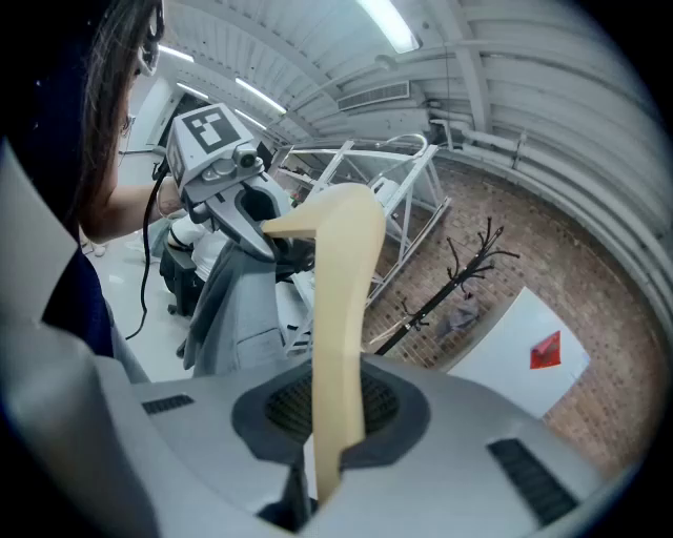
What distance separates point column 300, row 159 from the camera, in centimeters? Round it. Estimated at 267cm.
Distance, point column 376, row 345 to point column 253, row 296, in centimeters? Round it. About 156cm, straight-line.
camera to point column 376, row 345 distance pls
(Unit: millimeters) It's 1452mm away.
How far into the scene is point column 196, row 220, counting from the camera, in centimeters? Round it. Depth: 15cm.
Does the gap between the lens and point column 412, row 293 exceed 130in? No
